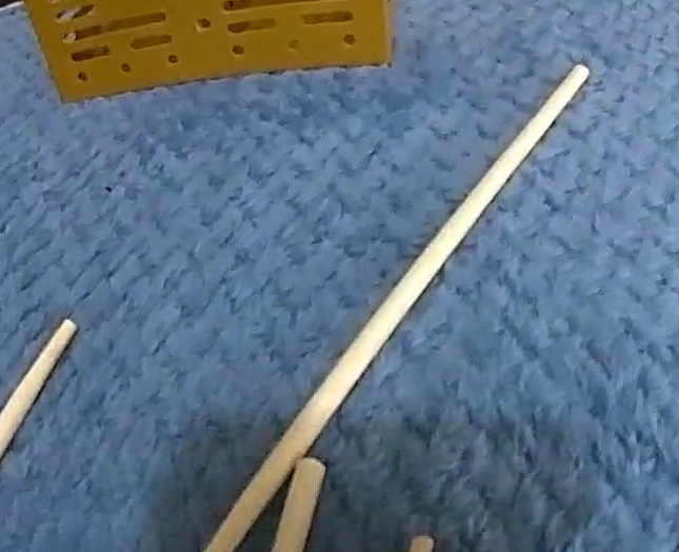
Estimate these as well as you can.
Question: I want to know how far the point at 350,319 is from the point at 577,16. Report lengths in centimeters. Reply in plain English.
Answer: The Euclidean distance from the point at 350,319 to the point at 577,16 measures 21 cm.

Question: How far does the camera sit from the point at 465,306? Report lengths in centimeters. Reply in plain English.
Answer: Relative to the camera, the point at 465,306 sits at a depth of 16 cm.

Question: distance from camera to the point at 58,19? Report lengths in centimeters. Reply in plain English.
Answer: The camera's distance to the point at 58,19 comes out to 25 cm.

Question: What's the camera's distance to the point @ 400,313? Report lengths in centimeters. Reply in plain English.
Answer: The point @ 400,313 has a depth from the camera of 16 cm.

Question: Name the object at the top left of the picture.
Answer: A yellow perforated container, perhaps a basket

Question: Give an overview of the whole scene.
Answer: Several pale, round wooden sticks lie on a fluffy blue surface, with one long stick running diagonally from the bottom toward the upper right. Parts of shorter-looking sticks show at the left and bottom edges. A mustard-yellow container with slots and round holes is partly visible at the top left.

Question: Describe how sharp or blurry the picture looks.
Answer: The picture is somewhat soft and grainy, with fine details smeared.

